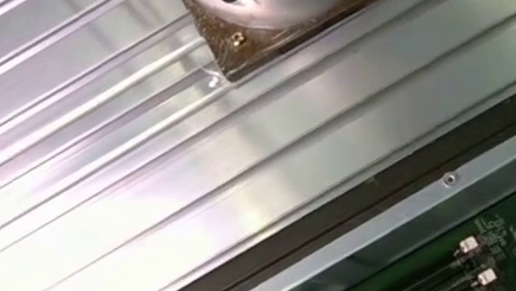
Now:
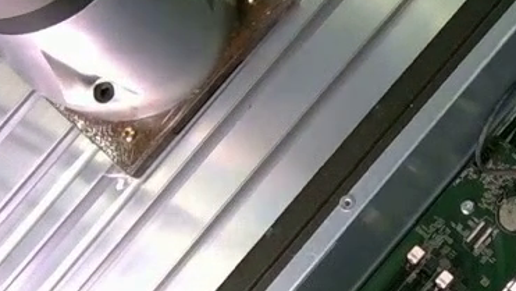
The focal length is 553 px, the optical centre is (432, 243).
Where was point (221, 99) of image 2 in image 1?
[333, 36]
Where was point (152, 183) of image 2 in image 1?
[242, 91]
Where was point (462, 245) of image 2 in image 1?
[513, 251]
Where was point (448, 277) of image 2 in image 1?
[491, 276]
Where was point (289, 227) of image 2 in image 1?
[390, 183]
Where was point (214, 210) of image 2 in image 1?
[289, 138]
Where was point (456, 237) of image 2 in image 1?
[510, 241]
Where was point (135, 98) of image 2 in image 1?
[256, 7]
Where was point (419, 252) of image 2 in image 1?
[472, 243]
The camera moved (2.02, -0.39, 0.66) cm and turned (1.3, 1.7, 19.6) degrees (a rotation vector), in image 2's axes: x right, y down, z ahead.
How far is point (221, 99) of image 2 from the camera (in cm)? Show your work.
Match in image 1: (333, 36)
Lens distortion: small
Corrected for the turn = (333, 36) rotated by (-1.3, -1.7, -19.6) degrees = (255, 96)
Disparity in x = 255 - 221 = 34 px
Pixels from centre = 255 - 432 = -177 px
Depth = (focal length × move right - pixels from centre × move ahead) / disparity = (553 × 2.02 - (-177) × 0.66) / 34 = (1117.06 - (-116.82)) / 34 = 1233.88 / 34 = 36.3 cm
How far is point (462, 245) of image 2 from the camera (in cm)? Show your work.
Match in image 1: (513, 251)
Lens distortion: small
Corrected for the turn = (513, 251) rotated by (-1.3, -1.7, -19.6) degrees = (497, 238)
Disparity in x = 497 - 462 = 35 px
Pixels from centre = 497 - 432 = 65 px
Depth = (focal length × move right - pixels from centre × move ahead) / disparity = (553 × 2.02 - 65 × 0.66) / 35 = (1117.06 - 42.9) / 35 = 1074.16 / 35 = 30.7 cm
